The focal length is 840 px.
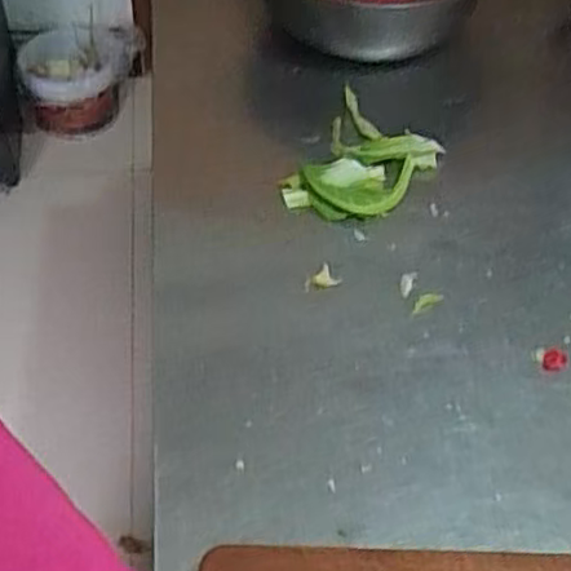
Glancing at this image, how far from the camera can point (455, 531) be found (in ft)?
1.83

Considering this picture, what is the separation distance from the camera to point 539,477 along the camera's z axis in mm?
586

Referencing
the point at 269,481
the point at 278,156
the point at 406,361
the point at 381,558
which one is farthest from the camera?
the point at 278,156

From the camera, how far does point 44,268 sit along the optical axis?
194.1 centimetres

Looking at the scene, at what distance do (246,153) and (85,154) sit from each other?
1042 millimetres

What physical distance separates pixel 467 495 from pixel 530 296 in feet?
0.62

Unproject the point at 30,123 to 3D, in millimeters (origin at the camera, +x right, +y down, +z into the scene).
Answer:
(-597, -379, 1933)

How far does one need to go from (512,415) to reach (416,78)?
385 millimetres

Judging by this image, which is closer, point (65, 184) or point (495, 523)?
point (495, 523)

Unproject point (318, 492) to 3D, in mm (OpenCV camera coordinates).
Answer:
(22, 140, 578)

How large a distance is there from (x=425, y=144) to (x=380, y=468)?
33.1 centimetres

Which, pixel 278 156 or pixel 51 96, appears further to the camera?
pixel 51 96

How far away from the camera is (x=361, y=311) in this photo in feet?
2.23

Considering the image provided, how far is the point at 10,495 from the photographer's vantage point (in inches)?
12.00

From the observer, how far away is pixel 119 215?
6.116 ft

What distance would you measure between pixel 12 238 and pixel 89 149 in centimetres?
27.0

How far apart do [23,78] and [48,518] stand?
6.042ft

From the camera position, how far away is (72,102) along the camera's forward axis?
1.92m

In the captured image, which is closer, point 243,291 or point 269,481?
point 269,481

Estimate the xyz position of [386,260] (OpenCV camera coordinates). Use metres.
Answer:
(0.085, -0.021, 0.706)

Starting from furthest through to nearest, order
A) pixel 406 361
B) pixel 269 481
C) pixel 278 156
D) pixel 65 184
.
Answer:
pixel 65 184 → pixel 278 156 → pixel 406 361 → pixel 269 481

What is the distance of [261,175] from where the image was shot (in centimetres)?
94.0

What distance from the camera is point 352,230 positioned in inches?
28.50
